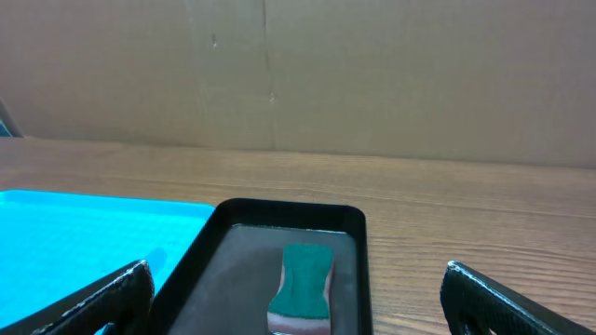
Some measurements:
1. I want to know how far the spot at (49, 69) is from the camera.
Roughly 697 mm
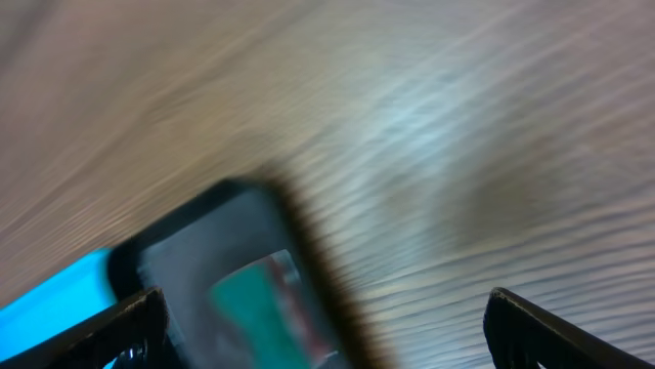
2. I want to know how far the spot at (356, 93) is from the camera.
Roughly 231 mm
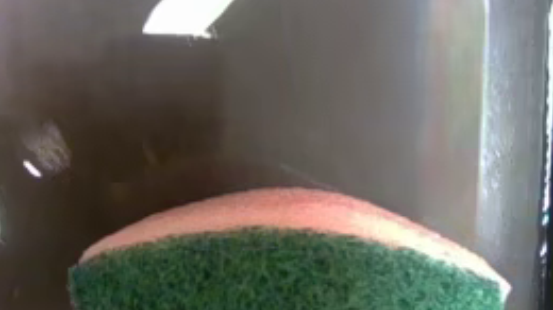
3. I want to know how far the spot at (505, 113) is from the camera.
Roughly 128 mm
